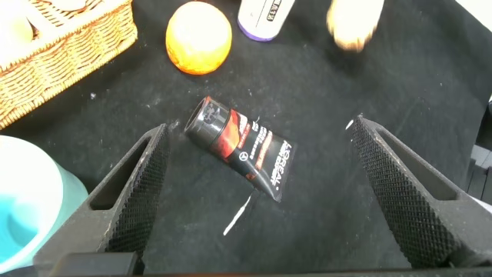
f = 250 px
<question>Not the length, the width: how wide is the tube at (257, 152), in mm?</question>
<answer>54</answer>
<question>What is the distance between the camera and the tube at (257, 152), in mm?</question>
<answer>263</answer>
